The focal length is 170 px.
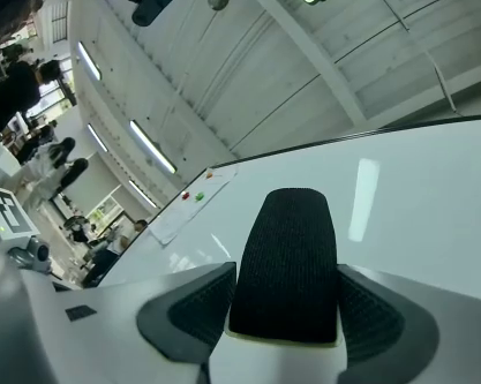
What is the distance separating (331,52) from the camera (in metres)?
0.98

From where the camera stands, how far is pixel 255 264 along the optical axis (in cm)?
10.4

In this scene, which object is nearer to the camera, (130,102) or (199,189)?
(199,189)

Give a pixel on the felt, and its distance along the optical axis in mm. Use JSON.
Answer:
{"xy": [284, 263], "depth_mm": 99}

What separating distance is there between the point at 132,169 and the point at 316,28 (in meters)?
6.15

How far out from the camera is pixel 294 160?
1.277 ft

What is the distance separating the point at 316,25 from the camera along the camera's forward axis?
90.6 centimetres

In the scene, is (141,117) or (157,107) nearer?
(157,107)

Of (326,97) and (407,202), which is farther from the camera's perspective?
(326,97)

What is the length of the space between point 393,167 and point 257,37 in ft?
5.53

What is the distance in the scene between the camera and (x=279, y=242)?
107 mm

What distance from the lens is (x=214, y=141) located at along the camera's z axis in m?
2.40

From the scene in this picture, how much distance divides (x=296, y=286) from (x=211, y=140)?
96.90 inches

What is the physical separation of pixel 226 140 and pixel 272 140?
72.2 cm

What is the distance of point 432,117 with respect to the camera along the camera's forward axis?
679 millimetres

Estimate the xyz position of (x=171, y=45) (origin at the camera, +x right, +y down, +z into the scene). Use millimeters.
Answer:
(-981, -1783, 1788)

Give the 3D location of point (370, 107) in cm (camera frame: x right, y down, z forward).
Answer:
(102.5, -68.7, 104.4)

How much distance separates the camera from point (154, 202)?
603.2cm
